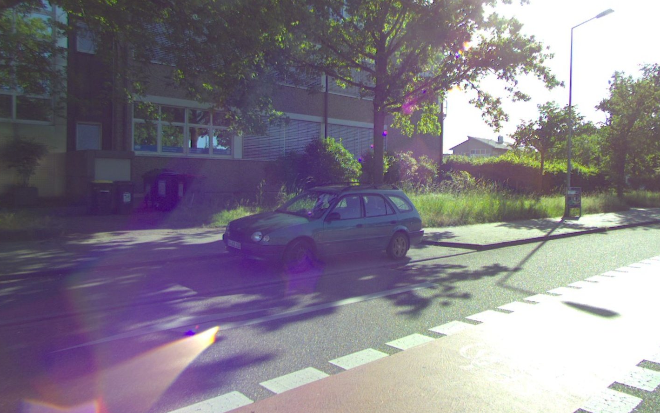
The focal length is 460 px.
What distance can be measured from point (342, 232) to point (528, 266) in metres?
3.57

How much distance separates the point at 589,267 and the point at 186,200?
1035cm

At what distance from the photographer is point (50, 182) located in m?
16.8

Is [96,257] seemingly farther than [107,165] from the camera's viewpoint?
No

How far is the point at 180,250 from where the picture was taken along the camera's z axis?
350 inches

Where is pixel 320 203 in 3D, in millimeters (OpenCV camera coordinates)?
(-208, -58, 9782)

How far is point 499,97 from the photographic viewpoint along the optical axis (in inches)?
725

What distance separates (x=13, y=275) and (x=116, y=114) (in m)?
13.0

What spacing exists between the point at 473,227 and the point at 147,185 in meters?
12.0

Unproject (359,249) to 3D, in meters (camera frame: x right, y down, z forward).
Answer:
(0.55, 0.78, 8.75)

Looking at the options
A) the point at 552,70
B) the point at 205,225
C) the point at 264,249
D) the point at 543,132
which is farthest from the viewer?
the point at 543,132

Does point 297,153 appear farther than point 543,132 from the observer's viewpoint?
No

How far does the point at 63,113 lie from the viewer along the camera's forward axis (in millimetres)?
14334

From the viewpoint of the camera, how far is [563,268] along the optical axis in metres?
8.43

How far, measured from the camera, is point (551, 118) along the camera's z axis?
23.6 metres

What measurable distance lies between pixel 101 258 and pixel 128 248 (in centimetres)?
85

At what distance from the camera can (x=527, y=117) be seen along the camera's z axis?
24250 mm

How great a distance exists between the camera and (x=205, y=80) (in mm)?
10501

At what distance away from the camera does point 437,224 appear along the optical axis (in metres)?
14.9

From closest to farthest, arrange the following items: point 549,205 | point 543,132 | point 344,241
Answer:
point 344,241 → point 549,205 → point 543,132

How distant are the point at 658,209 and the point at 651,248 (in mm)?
16573

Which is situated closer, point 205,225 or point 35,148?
point 205,225

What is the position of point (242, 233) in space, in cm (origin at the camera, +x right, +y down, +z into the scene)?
(-146, 43, 778)
